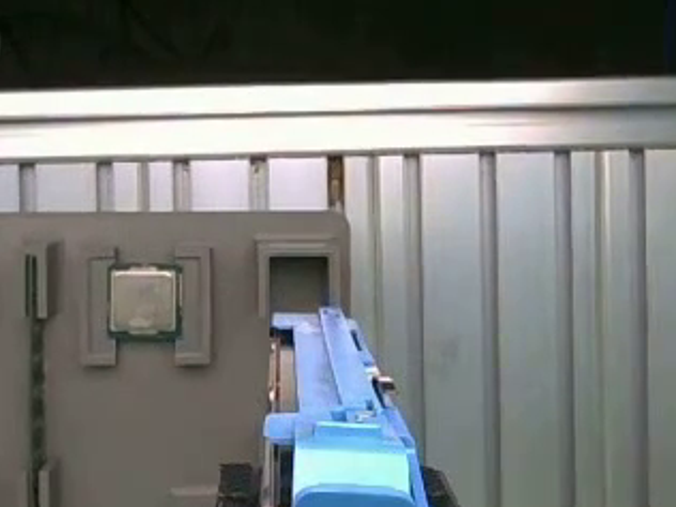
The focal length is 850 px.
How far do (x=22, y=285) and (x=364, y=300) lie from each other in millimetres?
173

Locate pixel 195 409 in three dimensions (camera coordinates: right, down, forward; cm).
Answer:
(-7.3, 7.8, 43.4)

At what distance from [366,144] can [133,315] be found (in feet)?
0.483

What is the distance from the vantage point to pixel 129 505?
0.437 meters

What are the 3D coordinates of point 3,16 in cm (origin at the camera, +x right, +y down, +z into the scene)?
(-50.3, -35.6, 121.4)

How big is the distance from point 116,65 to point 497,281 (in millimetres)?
933

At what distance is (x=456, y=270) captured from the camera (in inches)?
17.79

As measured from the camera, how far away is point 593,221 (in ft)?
1.495

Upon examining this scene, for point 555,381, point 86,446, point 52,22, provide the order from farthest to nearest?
1. point 52,22
2. point 555,381
3. point 86,446

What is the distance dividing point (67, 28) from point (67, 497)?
95.3 centimetres

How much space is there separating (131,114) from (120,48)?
0.868 m

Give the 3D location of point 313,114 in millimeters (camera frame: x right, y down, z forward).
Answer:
(-13, -73, 437)

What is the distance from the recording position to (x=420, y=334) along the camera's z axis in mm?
454

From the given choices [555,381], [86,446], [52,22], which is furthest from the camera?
[52,22]

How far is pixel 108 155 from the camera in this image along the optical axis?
0.429 meters

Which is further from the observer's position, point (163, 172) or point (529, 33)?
point (529, 33)

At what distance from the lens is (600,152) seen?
452 mm

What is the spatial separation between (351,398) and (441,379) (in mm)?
301

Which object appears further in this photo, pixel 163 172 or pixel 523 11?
pixel 523 11

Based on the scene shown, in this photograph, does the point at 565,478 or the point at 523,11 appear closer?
the point at 565,478

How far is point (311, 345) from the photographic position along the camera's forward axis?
20.5 centimetres

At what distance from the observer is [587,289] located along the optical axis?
1.507 feet

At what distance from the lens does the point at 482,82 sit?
1.448 feet
